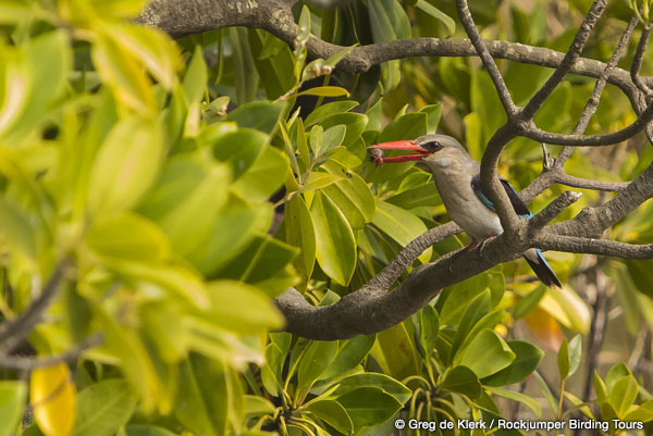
The distance from the camera to the bird perched on branch located at <464, 191> is 87.9 cm.
